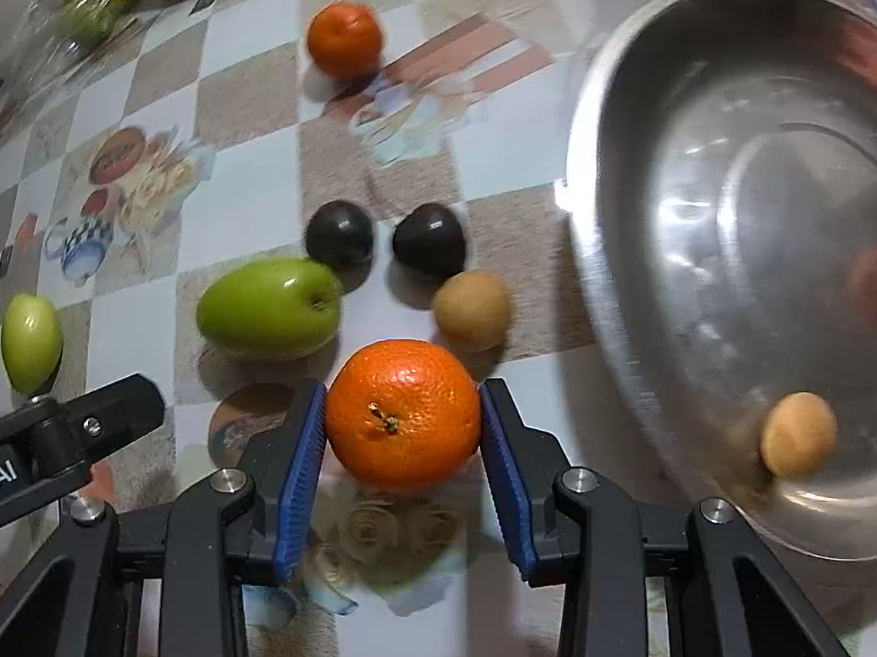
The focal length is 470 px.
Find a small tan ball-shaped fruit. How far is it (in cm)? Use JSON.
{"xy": [474, 302], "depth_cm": 13.9}
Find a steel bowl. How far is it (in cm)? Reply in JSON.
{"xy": [757, 138], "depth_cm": 14.7}
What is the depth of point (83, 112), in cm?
29.0
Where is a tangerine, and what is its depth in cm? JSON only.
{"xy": [401, 403], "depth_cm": 10.4}
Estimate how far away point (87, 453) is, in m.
0.104
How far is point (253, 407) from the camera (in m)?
0.172
